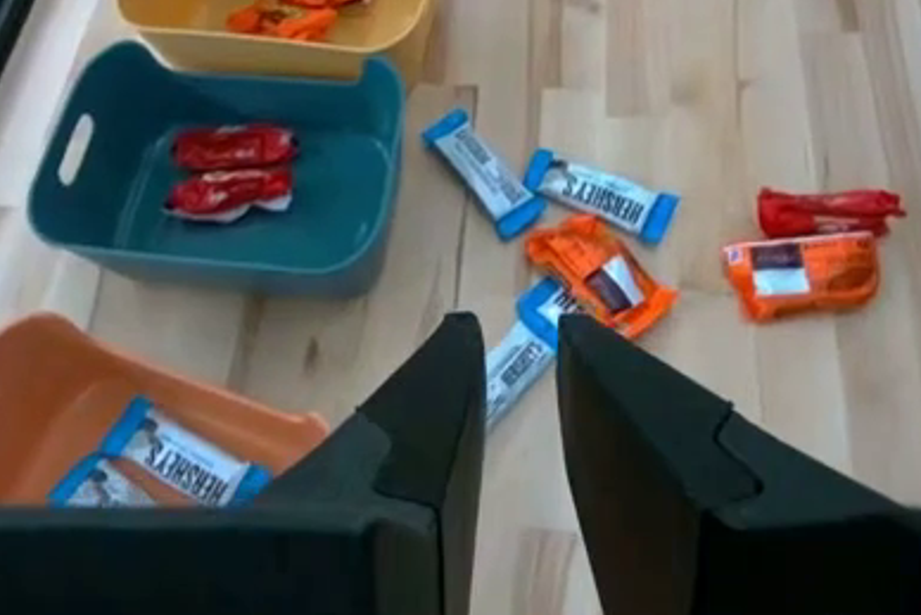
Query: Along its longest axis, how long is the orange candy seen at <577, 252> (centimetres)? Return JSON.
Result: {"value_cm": 8.1}
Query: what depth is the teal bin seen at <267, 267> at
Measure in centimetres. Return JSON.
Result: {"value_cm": 40.0}
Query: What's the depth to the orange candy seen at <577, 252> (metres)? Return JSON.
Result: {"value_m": 0.461}
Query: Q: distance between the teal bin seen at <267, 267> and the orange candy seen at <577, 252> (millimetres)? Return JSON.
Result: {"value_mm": 182}
